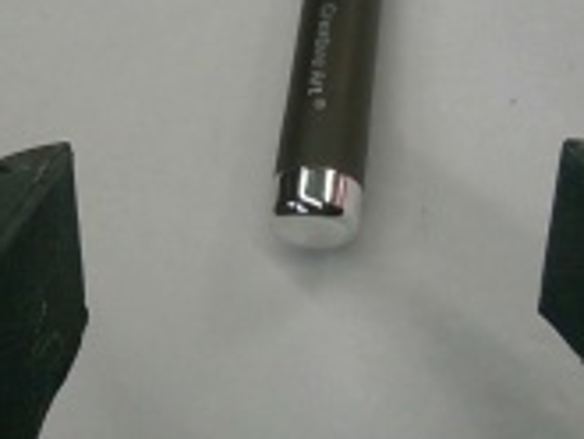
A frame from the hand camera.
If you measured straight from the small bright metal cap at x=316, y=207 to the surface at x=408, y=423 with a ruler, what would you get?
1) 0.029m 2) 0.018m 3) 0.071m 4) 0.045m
4)
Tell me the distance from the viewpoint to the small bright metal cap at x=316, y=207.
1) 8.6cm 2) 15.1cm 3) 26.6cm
2)
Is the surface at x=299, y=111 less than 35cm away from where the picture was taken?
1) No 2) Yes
2)
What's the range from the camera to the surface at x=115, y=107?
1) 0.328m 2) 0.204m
2)
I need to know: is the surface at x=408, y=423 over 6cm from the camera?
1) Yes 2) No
1)
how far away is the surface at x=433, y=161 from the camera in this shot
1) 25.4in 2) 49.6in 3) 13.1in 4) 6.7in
4)
